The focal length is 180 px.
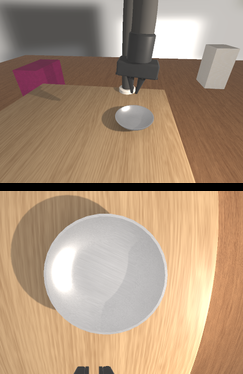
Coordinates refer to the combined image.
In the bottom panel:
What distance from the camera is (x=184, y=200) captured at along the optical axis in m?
0.213

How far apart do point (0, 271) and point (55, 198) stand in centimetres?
13.0

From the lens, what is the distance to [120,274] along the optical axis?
23.0cm

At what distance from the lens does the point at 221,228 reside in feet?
3.537

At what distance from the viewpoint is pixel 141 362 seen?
27.5 cm

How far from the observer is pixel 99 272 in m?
0.228

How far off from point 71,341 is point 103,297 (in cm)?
8.7

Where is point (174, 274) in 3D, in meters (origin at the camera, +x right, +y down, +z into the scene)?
(0.071, -0.012, 0.239)

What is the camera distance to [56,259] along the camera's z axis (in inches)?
8.04

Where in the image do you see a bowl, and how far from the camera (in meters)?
(105, 274), 0.229 meters

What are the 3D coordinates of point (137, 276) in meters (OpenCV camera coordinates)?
(0.020, -0.008, 0.231)

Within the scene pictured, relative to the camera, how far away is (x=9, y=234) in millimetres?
209

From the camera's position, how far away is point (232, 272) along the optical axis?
116.3cm

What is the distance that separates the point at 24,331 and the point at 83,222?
0.623 feet

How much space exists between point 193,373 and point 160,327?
4.819ft
